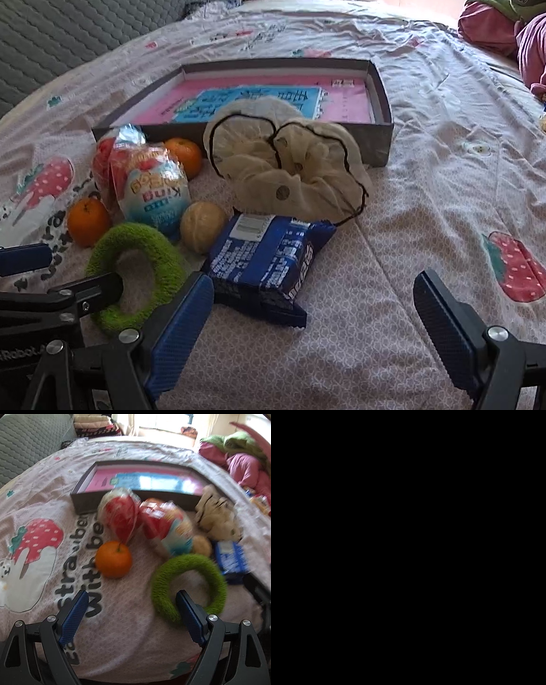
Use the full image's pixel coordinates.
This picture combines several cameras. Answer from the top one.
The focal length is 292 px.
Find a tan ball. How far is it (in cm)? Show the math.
Location: (202, 226)
Edges: (186, 247), (215, 202)
Size in pixels = √((215 - 186)² + (247 - 202)²) = 54 px
Physical size ≈ 3.4 cm
Depth = focal length · physical size / size in pixels = 292 · 3.4 / 54 = 18.4 cm
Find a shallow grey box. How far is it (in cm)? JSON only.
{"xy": [380, 143], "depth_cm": 22.8}
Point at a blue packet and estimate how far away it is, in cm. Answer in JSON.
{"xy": [271, 267], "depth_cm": 14.1}
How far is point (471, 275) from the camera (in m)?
0.156
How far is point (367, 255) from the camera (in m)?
0.173
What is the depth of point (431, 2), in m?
2.284
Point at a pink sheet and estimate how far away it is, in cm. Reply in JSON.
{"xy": [461, 206], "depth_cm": 20.1}
